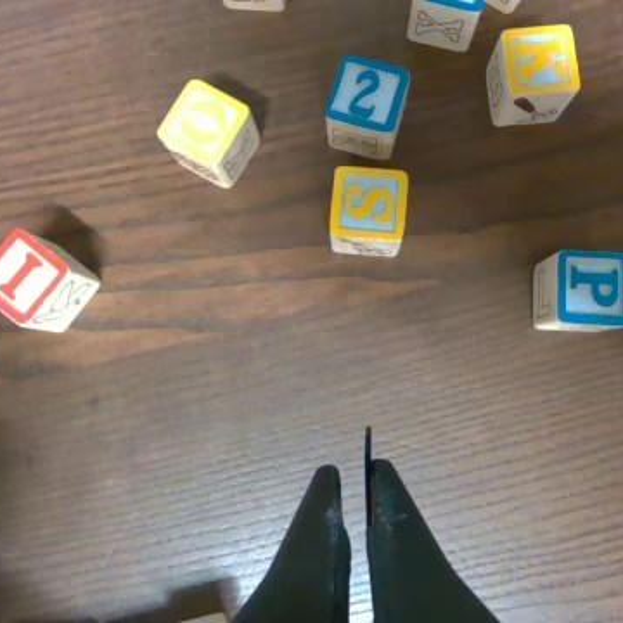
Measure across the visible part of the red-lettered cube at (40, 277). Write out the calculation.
Physical span ≈ 3.4 cm
Endpoints: (9, 318), (63, 250)
Span in pixels = √((63 - 9)² + (318 - 250)²) = 87 px
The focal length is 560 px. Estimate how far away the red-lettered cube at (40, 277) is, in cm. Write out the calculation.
Depth = focal length · physical span / span in pixels = 560 · 3.4 / 87 = 21.9 cm
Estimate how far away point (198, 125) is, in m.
0.23
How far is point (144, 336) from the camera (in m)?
0.25
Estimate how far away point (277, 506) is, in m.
0.24
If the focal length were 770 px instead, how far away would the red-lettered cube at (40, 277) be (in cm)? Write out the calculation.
Depth = focal length · physical span / span in pixels = 770 · 3.4 / 87 = 30.1 cm
